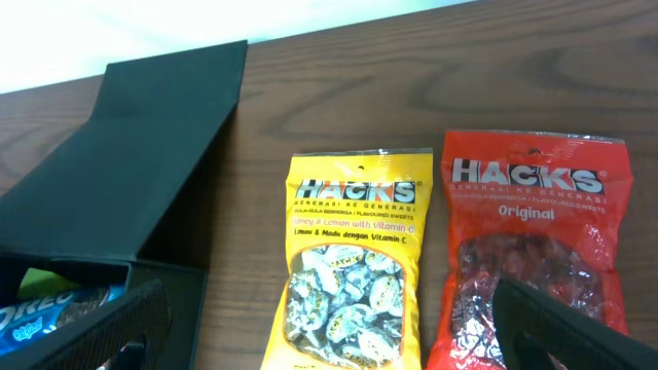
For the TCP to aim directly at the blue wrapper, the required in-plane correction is 239 mm left and 140 mm down.
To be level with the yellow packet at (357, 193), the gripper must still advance 150 mm.
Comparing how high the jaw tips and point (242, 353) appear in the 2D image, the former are higher.
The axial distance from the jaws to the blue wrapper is 124 mm.
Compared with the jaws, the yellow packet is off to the right.
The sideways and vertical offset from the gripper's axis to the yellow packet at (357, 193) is 22 mm right and 38 mm down.
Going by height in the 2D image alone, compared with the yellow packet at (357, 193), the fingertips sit lower.
